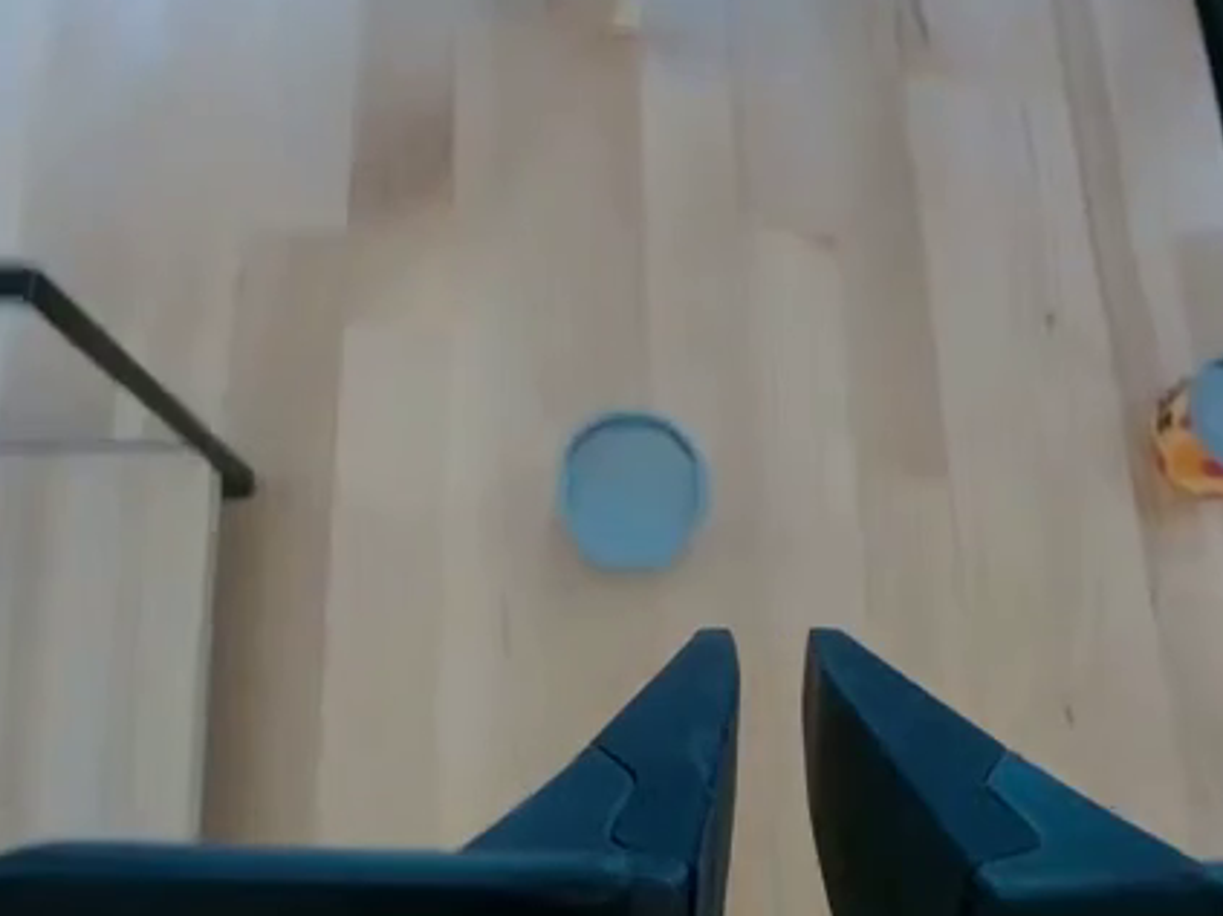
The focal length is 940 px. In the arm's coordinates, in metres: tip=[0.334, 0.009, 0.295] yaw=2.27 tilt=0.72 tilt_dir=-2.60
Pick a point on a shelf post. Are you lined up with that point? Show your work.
Shelf post: pixel (7, 281)
Spot straight below the gripper: (612, 804)
Offset right in the image ≈ -0.166 m
Offset up in the image ≈ 0.115 m
Image right, in the arm's axes = (cos(yaw), sin(yaw)) = (cos(2.27), sin(2.27)) = (-0.644, 0.765)
Image up, in the arm's axes = (-sin(yaw), cos(yaw)) = (-0.765, -0.644)
Move = offset right × image right + offset up × image up = -0.166 × (-0.644, 0.765) + 0.115 × (-0.765, -0.644) = (0.019, -0.201) m
New position = tip + move = (0.334, 0.009) + (0.019, -0.201) = (0.353, -0.192) m
Distance to move = √(0.019² + (-0.201)²) = 0.202 m
Lined up (within 0.02 m)? 0.202 ≥ 0.02, so no
